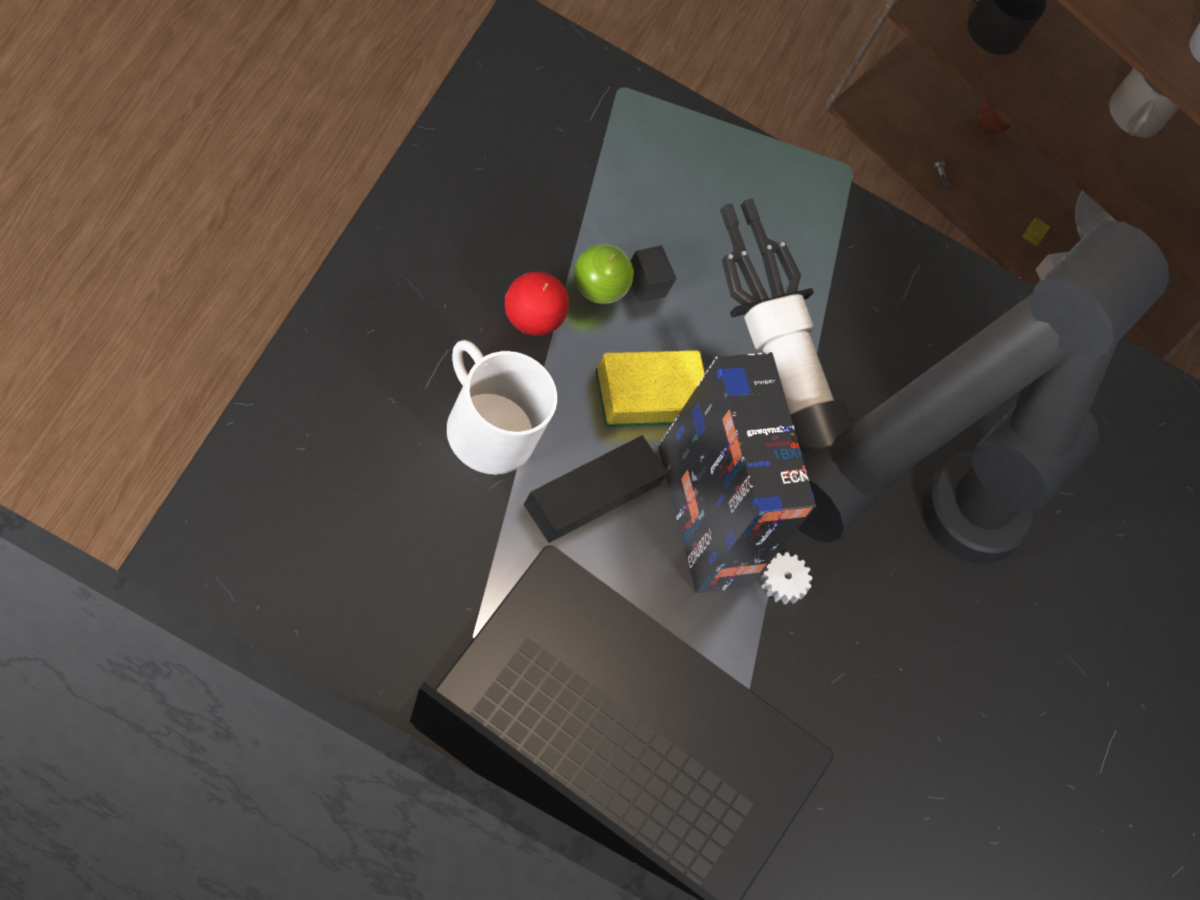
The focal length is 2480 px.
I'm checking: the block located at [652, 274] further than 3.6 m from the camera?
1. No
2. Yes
1. No
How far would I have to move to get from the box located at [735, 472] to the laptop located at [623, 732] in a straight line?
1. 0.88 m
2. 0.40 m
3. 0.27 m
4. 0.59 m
3. 0.27 m
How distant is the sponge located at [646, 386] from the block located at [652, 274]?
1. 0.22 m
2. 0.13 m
2. 0.13 m
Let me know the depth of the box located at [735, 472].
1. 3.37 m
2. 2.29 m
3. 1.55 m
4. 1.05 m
2. 2.29 m
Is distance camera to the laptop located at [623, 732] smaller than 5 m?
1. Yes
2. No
1. Yes
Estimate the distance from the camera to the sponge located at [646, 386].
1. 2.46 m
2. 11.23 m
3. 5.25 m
1. 2.46 m
